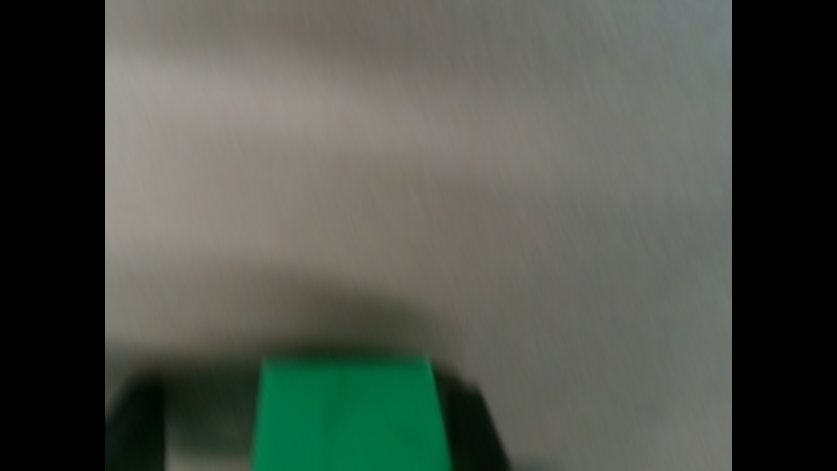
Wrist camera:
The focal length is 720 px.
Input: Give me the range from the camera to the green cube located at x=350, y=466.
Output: 5.0 inches.
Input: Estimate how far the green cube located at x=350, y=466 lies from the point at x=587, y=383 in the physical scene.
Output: 2.3 inches.
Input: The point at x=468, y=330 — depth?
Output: 5.8 inches.
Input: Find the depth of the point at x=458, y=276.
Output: 5.6 inches.
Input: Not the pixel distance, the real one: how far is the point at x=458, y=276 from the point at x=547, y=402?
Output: 1.5 inches.
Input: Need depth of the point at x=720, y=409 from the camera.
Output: 6.4 inches.
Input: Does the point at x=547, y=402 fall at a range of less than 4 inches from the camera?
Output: No.
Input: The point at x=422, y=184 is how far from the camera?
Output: 5.2 inches.
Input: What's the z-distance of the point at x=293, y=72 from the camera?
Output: 4.7 inches.
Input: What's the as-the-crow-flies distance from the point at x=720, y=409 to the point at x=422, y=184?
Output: 3.4 inches.
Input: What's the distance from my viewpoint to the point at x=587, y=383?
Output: 6.2 inches.
